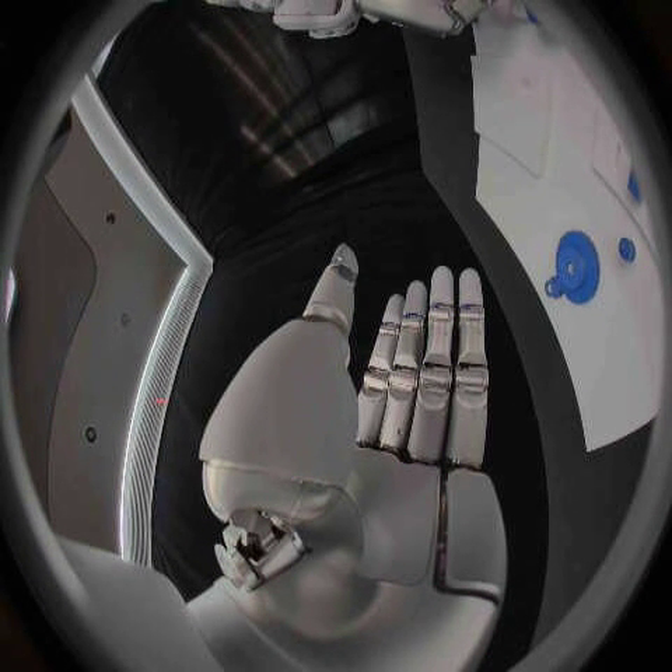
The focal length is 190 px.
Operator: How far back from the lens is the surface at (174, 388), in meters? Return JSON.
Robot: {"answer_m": 1.181}
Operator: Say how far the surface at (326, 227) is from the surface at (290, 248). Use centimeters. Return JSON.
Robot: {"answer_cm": 25.4}
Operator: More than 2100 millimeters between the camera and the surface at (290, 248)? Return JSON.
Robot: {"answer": false}
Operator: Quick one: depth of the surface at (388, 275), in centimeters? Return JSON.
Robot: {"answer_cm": 79.6}
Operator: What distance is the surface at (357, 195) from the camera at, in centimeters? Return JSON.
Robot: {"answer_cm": 107.5}
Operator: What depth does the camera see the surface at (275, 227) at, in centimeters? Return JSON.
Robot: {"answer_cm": 130.5}
